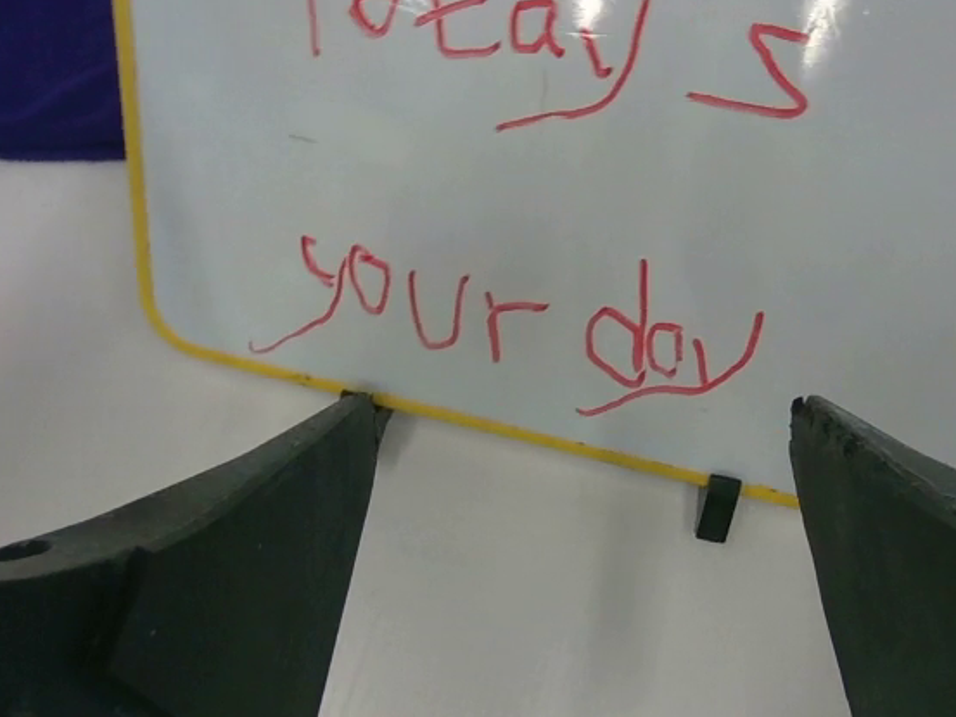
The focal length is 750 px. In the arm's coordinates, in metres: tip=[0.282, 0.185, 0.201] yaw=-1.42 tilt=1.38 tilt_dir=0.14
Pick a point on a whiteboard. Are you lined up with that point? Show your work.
Whiteboard: at (605, 175)
Spot straight below the gripper: (557, 575)
Offset right in the picture ≈ 0.011 m
Offset up in the picture ≈ 0.116 m
Picture right, in the arm's axes = (cos(yaw), sin(yaw)) = (cos(-1.42), sin(-1.42)) = (0.150, -0.989)
Picture up, in the arm's axes = (-sin(yaw), cos(yaw)) = (0.989, 0.150)
Move = offset right * picture right + offset up * picture up = 0.011 * (0.150, -0.989) + 0.116 * (0.989, 0.150) = (0.116, 0.007) m
New position = tip + move = (0.282, 0.185) + (0.116, 0.007) = (0.398, 0.192) m
Distance to move = sqrt(0.116^2 + 0.007^2) = 0.116 m
Lined up (within 0.02 m)? 0.116 >= 0.02, so no
